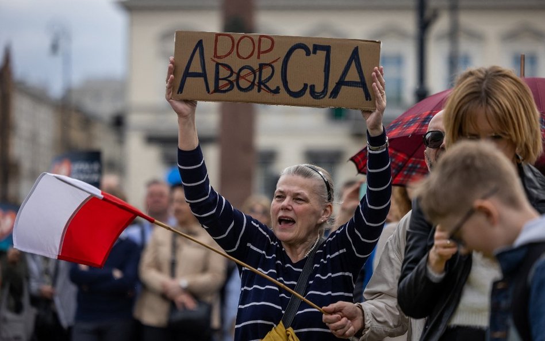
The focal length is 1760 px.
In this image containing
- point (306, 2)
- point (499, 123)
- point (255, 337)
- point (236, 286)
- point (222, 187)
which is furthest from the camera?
point (306, 2)

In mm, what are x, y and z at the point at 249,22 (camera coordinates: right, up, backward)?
(-392, 2498, -29656)

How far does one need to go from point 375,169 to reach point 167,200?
940 centimetres

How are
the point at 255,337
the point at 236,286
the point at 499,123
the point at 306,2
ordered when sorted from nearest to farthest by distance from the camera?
the point at 499,123
the point at 255,337
the point at 236,286
the point at 306,2

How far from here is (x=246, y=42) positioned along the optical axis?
24.4ft

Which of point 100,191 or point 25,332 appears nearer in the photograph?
point 100,191

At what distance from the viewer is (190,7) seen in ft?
234

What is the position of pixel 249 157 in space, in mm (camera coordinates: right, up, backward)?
(-418, 243, -32406)

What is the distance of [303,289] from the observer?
285 inches

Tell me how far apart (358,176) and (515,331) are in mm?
8387

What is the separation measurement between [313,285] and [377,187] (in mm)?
520

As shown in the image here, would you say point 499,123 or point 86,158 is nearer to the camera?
point 499,123

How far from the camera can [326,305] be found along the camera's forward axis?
23.5 feet

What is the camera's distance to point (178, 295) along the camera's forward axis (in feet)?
46.6

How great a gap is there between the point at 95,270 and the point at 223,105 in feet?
61.4

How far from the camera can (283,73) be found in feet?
24.2

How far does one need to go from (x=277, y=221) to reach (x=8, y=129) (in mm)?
40084

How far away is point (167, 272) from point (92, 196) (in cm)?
679

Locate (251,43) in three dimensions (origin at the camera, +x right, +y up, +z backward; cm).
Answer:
(-9, 54, -745)

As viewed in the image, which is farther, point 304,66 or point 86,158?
point 86,158

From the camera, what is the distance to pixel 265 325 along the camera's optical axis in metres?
7.14

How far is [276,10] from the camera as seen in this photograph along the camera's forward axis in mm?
70687

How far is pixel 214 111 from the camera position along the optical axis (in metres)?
70.4
